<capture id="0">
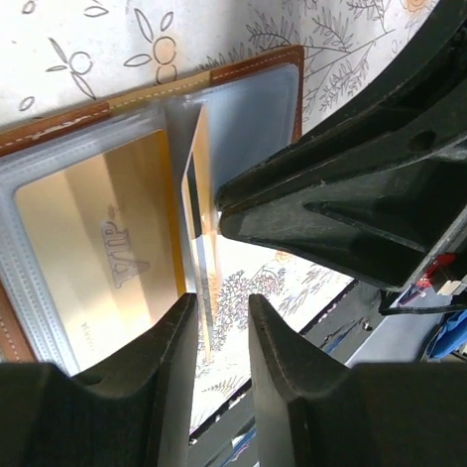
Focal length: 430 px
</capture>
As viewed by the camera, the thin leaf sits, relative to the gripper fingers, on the left.
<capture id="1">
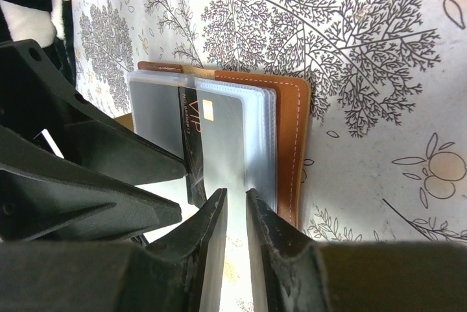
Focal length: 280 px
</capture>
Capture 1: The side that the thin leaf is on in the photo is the right.
